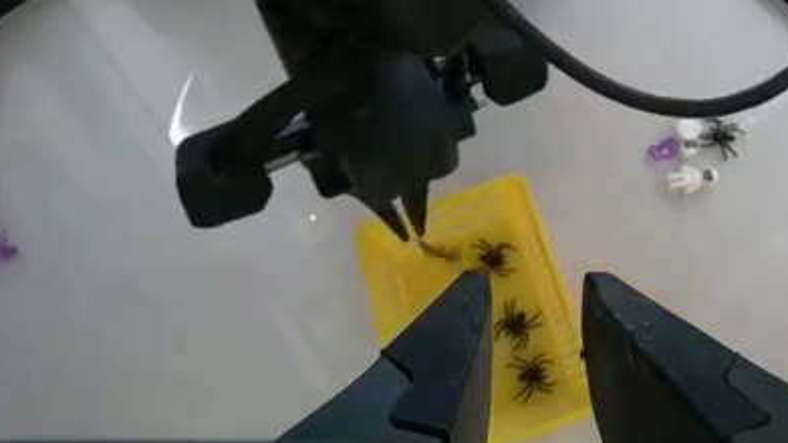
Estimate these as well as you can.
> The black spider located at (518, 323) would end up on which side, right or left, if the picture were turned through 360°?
Right.
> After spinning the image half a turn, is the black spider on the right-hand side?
No.
